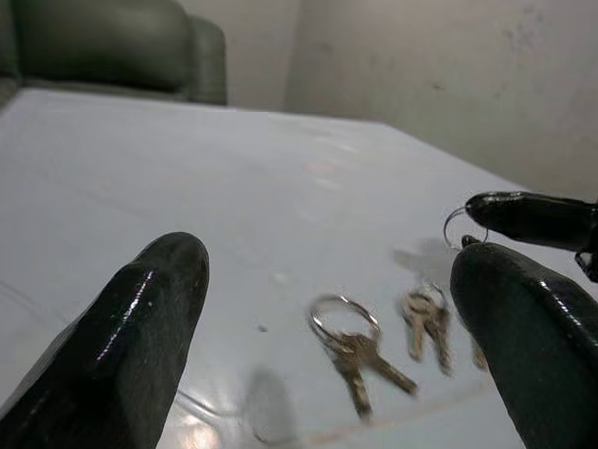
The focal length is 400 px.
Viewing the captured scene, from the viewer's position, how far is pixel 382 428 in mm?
180

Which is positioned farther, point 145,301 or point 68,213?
point 68,213

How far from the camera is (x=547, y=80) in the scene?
0.866 meters

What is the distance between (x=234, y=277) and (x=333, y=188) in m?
0.245

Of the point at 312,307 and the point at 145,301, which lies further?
the point at 312,307

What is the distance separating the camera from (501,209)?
0.910ft

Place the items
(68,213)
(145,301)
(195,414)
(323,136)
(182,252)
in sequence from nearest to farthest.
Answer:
1. (145,301)
2. (182,252)
3. (195,414)
4. (68,213)
5. (323,136)

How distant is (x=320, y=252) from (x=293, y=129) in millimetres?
489

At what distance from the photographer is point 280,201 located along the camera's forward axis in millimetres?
414

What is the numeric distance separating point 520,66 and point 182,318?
3.472ft

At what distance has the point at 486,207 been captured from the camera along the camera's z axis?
0.922ft

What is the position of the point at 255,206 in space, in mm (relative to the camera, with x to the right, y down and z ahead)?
(-41, -17, 389)

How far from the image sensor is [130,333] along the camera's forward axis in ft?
0.205

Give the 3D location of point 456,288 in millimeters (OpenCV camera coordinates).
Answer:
(41, 17, 103)

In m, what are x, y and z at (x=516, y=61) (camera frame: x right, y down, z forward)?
(0.507, -0.381, 0.917)

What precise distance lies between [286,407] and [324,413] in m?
0.018

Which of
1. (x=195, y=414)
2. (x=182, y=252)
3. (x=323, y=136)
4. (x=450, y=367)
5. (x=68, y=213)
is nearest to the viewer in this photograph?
(x=182, y=252)

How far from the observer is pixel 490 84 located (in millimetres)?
971

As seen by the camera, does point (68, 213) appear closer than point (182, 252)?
No

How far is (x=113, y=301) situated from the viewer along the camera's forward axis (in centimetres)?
6.7

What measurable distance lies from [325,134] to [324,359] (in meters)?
0.612

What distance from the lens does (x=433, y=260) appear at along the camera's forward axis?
1.138 ft
